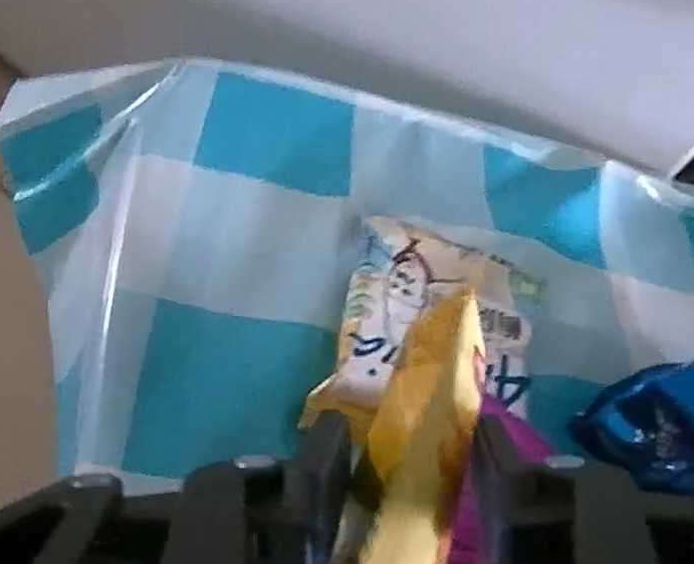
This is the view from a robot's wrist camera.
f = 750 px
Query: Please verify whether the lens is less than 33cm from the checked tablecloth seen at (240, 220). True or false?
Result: True.
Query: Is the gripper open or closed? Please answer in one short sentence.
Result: The gripper's jaws appear to be open, with a gap between them.
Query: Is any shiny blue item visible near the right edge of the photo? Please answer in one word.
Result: Yes
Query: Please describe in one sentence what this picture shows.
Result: A dark gripper is positioned over several shiny, colourful packets lying on a blue and white checked plastic covering.
